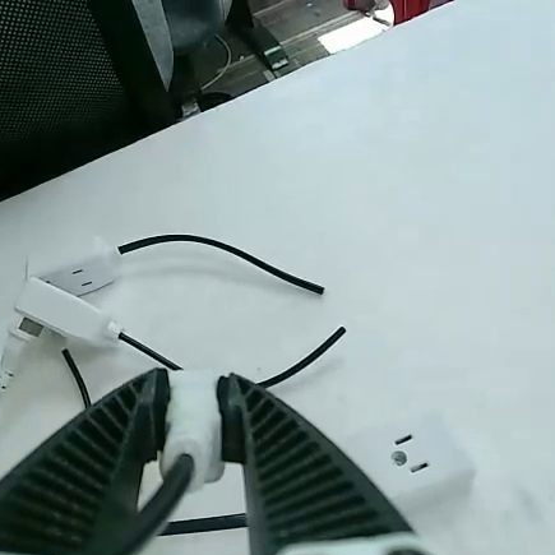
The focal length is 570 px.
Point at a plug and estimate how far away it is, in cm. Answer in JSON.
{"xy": [193, 435], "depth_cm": 11.9}
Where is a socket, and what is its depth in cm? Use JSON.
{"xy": [422, 462], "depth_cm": 22.5}
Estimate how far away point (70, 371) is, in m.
0.323
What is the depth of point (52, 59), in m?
0.538
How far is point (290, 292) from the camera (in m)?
0.310
